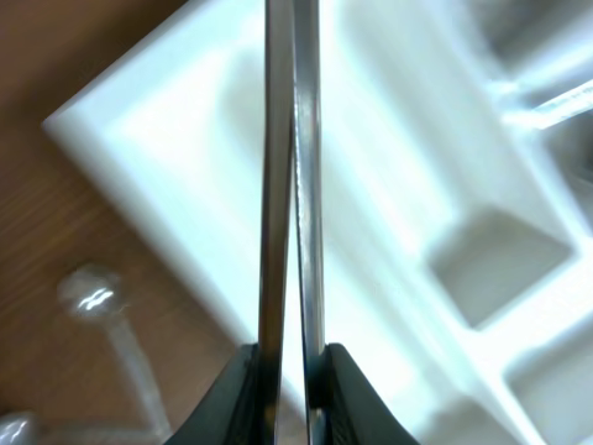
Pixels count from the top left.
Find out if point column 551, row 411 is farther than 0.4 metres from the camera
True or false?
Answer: False.
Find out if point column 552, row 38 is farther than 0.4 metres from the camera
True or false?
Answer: False.
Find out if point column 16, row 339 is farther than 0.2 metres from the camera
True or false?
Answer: True.
